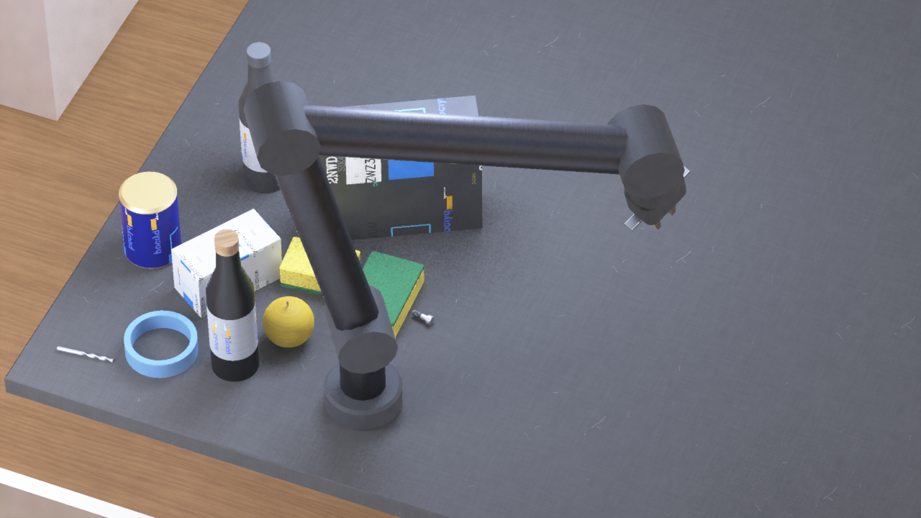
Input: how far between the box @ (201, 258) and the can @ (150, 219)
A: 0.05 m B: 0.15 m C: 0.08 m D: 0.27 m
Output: C: 0.08 m
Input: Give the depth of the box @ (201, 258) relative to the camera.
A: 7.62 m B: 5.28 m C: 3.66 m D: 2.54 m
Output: B: 5.28 m
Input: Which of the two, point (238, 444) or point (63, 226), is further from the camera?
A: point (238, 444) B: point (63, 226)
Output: B: point (63, 226)
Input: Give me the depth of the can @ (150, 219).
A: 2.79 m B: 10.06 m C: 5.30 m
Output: C: 5.30 m
